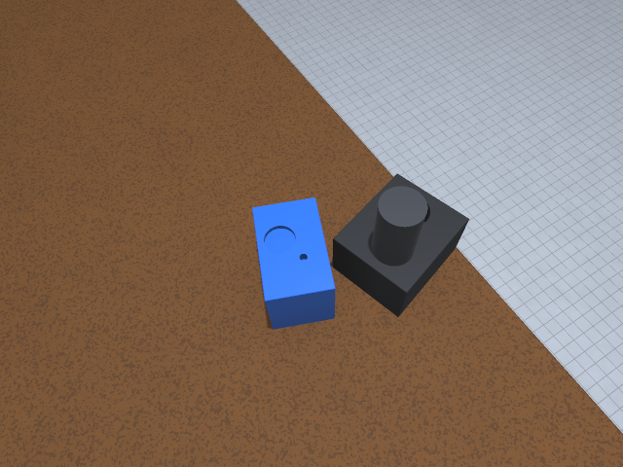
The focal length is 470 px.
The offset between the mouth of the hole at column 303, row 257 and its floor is 0.01 m.
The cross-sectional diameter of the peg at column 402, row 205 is 0.04 m.
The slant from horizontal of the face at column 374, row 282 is 90 degrees.
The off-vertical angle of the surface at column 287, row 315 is 0 degrees.
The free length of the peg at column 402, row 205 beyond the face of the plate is 0.06 m.
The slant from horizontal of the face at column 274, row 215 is 0 degrees.
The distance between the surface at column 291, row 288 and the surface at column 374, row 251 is 0.08 m.
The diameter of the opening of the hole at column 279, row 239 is 0.03 m.
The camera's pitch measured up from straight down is 31 degrees.
